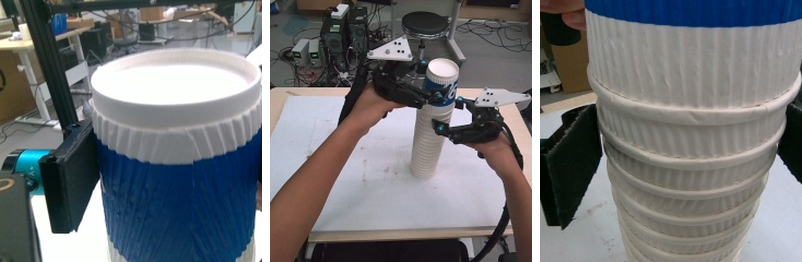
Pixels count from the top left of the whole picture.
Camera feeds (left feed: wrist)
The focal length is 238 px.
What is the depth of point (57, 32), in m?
2.025
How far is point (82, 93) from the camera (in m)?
2.662
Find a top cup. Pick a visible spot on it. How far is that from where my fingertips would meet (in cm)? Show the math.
Where the fingertips would meet: pixel (176, 146), depth: about 11.4 cm
Top cup: pixel (176, 158), depth: about 6.7 cm
Forward = object depth - fingertip depth = 6.7 - 11.4 = -4.7 cm
Right of the fingertips: about -0.4 cm
Down from the fingertips: about 0.0 cm
Distance = sqrt(forward^2 + right^2 + down^2) = sqrt((-4.7)^2 + (-0.4)^2 + 0.0^2) = 4.7 cm
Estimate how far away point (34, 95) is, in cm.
205.3
